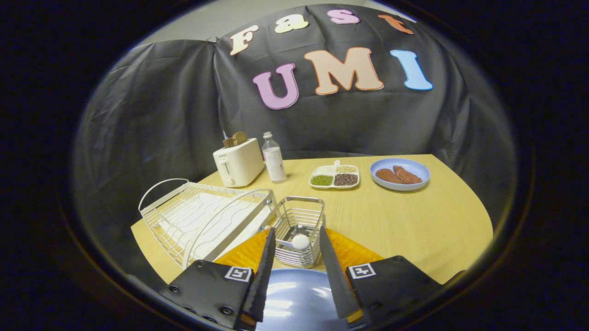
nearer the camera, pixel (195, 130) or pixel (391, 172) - pixel (391, 172)
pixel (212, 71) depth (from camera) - 83.2 centimetres
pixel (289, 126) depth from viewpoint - 85.2 centimetres
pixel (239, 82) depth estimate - 83.6 centimetres
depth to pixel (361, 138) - 70.5 centimetres
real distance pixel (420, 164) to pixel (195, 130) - 121.1 centimetres
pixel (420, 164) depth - 37.5 centimetres
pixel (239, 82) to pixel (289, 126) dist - 56.8 centimetres
